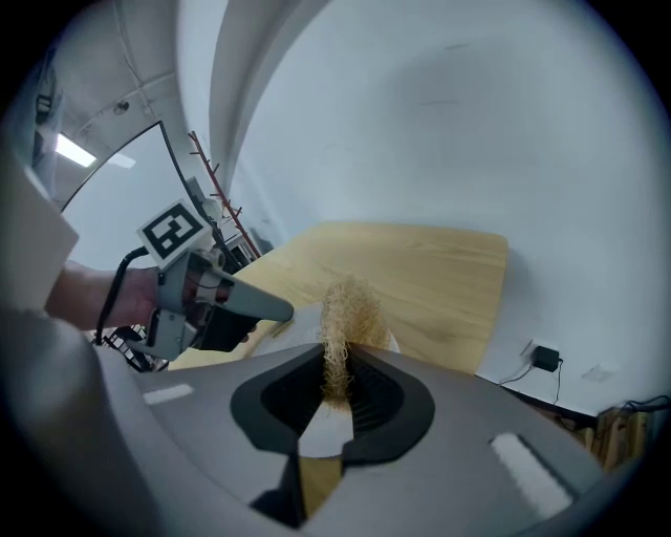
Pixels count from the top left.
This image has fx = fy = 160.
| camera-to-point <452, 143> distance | 18.2 cm. |
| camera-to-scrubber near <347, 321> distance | 10.7 cm. |
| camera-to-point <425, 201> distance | 28.5 cm. |
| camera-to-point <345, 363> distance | 9.0 cm. |
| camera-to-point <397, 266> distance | 24.0 cm. |
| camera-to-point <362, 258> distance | 29.5 cm. |
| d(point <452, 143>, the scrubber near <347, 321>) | 30.4 cm. |
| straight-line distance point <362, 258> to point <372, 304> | 18.2 cm. |
